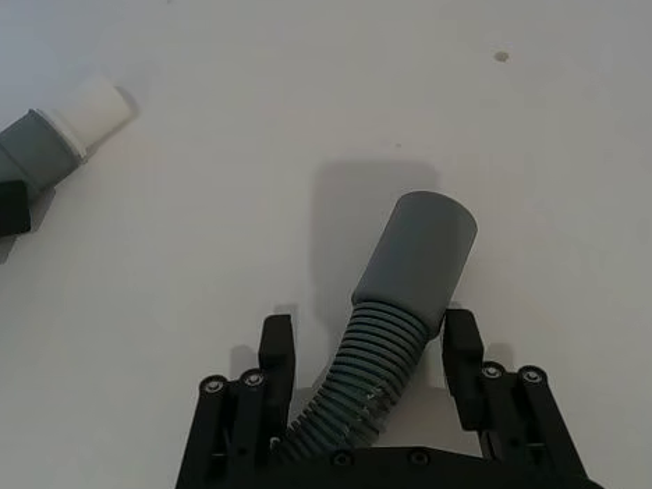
Prompt: What is the depth value of the spot at pixel (275, 159)?
Response: 20.0 cm

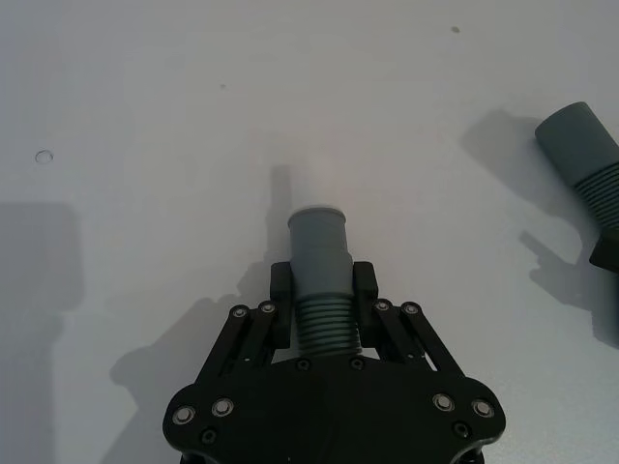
Prompt: What is the depth value of the spot at pixel (18, 174)?
Response: 14.1 cm

